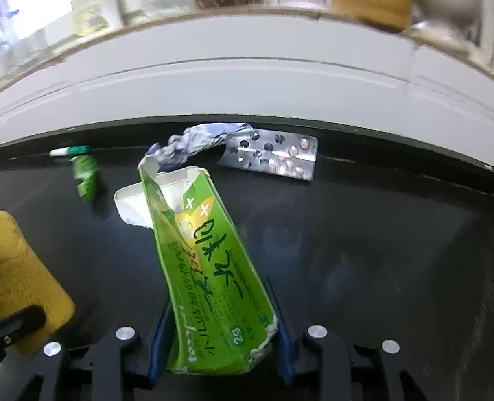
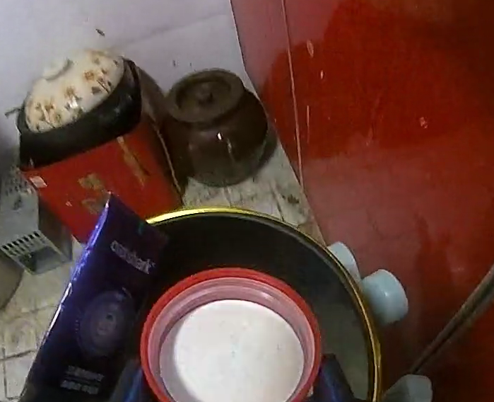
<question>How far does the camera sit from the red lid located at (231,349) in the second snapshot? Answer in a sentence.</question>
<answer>The depth is 114 mm.</answer>
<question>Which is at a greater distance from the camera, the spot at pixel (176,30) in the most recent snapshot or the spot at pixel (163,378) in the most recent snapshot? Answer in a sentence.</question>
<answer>It's the spot at pixel (176,30) in the most recent snapshot.</answer>
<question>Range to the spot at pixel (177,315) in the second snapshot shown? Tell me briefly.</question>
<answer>Depth: 119 mm.</answer>
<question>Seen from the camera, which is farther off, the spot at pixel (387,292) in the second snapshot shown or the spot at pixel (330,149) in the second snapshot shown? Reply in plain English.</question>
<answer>Looks like the spot at pixel (330,149) in the second snapshot shown.</answer>
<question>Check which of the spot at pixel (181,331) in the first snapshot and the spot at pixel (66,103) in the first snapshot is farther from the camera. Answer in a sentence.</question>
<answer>The spot at pixel (66,103) in the first snapshot, it's more distant.</answer>
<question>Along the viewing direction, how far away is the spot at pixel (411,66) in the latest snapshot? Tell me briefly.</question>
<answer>Estimated at 247 mm.</answer>
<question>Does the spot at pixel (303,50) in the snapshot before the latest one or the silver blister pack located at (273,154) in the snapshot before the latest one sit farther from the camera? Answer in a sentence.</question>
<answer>The silver blister pack located at (273,154) in the snapshot before the latest one is farther.</answer>
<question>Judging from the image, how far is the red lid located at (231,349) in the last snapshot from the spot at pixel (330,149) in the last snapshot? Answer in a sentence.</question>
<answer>It comes to 413 mm.</answer>
